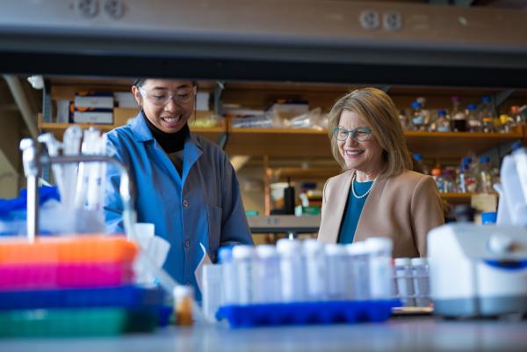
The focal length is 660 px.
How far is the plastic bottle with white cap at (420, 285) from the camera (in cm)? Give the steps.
Opposite edges: (419, 258), (423, 306)
Real size ~ 11.0 cm
Size in pixels = sqrt((423 - 419)**2 + (306 - 258)**2) = 48 px
Distance = focal length * real size / size in pixels = 660 * 11.0 / 48 = 151.2 cm
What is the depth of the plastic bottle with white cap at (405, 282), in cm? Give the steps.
Opposite edges: (402, 258), (407, 306)
Real size ~ 10.9 cm
Size in pixels = sqrt((407 - 402)**2 + (306 - 258)**2) = 48 px
Distance = focal length * real size / size in pixels = 660 * 10.9 / 48 = 149.9 cm
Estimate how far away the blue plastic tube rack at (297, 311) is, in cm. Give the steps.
Opposite edges: (215, 316), (392, 309)
Real size ~ 28.0 cm
Size in pixels = sqrt((392 - 215)**2 + (316 - 309)**2) = 177 px
Distance = focal length * real size / size in pixels = 660 * 28.0 / 177 = 104.4 cm
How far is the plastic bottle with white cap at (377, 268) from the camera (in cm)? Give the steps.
Opposite edges: (377, 237), (380, 299)
Real size ~ 10.1 cm
Size in pixels = sqrt((380 - 377)**2 + (299 - 237)**2) = 62 px
Distance = focal length * real size / size in pixels = 660 * 10.1 / 62 = 107.5 cm
